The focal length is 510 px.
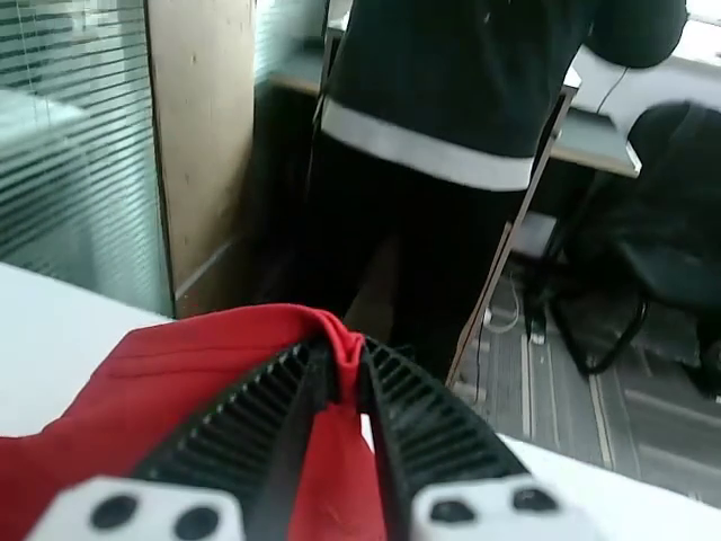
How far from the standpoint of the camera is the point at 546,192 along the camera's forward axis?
199.2 cm

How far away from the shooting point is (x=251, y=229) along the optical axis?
1.732m

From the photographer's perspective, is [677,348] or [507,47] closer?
[507,47]

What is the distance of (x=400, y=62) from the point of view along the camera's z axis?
0.724 metres

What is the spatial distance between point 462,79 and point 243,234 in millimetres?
1125

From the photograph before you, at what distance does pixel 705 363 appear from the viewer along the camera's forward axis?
186.9 cm

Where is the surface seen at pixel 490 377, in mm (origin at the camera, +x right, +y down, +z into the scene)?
(395, 354, 1695)

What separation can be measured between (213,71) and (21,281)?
716 mm

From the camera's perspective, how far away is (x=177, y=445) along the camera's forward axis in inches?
3.48

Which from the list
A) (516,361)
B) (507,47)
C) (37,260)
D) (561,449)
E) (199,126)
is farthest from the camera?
(516,361)

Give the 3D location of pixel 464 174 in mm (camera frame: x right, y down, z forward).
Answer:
(142, -149, 780)

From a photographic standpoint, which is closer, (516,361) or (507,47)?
(507,47)

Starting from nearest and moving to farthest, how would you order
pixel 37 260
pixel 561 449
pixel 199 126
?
pixel 37 260
pixel 199 126
pixel 561 449

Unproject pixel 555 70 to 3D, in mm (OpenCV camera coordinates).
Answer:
(260, -283, 721)

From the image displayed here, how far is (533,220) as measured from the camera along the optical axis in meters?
2.126

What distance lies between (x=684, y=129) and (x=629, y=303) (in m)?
0.676

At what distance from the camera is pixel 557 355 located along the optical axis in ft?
6.055

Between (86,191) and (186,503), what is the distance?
999 millimetres

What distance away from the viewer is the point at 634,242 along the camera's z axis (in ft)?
5.833

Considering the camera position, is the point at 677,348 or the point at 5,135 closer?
the point at 5,135

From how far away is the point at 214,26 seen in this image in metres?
1.098

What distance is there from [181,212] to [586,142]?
4.008ft

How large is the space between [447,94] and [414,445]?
27.62 inches
